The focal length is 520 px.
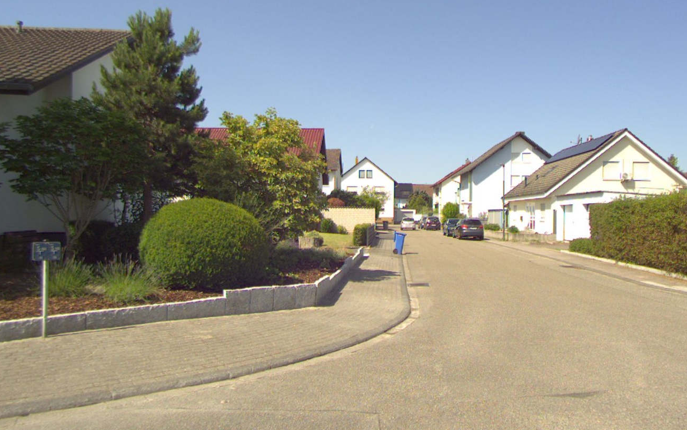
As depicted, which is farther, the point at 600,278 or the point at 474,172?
the point at 474,172

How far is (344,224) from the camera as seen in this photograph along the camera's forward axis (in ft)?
116

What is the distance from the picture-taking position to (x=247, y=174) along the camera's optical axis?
12842 millimetres

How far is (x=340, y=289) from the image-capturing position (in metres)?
10.2

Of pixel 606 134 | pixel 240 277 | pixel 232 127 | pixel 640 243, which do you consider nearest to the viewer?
pixel 240 277

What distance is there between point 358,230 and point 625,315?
701 inches

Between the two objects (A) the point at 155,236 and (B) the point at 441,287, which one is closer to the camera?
(A) the point at 155,236

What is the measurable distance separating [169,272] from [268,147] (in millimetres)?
4417

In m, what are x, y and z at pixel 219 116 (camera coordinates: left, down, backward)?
(3.00, -2.27, -12.44)

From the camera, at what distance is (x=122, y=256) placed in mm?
10754

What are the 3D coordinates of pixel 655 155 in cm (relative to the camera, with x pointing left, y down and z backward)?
(-2191, -401, -3642)

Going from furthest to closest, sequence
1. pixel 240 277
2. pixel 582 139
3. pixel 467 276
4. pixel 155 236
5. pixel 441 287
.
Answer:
pixel 582 139 → pixel 467 276 → pixel 441 287 → pixel 240 277 → pixel 155 236

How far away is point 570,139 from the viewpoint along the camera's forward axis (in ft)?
150

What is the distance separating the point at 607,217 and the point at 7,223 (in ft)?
59.2

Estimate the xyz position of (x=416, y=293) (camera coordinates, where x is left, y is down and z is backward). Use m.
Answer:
(-1.48, 1.52, -10.51)

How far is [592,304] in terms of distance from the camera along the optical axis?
30.2ft

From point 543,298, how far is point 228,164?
285 inches

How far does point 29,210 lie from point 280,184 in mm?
6795

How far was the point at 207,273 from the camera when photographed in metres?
8.28

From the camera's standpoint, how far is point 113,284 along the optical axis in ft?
24.7

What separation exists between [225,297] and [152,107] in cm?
799

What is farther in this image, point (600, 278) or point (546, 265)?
point (546, 265)

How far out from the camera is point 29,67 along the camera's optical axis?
11.8m
